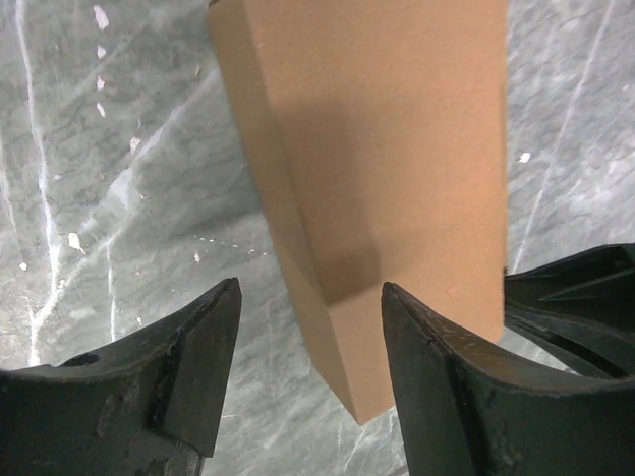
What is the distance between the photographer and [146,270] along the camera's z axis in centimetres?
17.2

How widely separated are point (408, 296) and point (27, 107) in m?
0.145

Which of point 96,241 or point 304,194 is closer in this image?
point 304,194

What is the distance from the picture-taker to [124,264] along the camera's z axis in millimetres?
167

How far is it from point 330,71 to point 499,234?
0.110 metres

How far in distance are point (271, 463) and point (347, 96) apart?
22.3cm

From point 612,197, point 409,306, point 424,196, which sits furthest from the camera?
point 612,197

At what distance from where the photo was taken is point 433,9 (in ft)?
0.444

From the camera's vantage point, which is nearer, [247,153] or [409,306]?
[409,306]

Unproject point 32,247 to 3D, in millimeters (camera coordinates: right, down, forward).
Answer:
(-109, 4, 150)

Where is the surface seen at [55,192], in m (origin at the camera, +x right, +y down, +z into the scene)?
(-0.098, -0.017, 0.147)

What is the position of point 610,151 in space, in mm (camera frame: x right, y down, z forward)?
(214, -64, 290)

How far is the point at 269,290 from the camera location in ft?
0.665

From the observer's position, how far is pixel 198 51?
0.500 ft

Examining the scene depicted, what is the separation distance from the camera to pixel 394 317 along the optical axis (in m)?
0.128

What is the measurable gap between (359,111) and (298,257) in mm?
62

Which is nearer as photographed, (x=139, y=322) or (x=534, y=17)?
(x=139, y=322)

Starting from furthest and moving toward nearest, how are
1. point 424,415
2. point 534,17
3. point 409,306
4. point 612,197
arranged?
point 612,197 > point 534,17 > point 409,306 > point 424,415

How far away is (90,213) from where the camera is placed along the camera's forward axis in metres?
0.155

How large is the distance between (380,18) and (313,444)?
0.800 feet

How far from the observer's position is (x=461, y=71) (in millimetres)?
146

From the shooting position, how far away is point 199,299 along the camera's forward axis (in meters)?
0.121
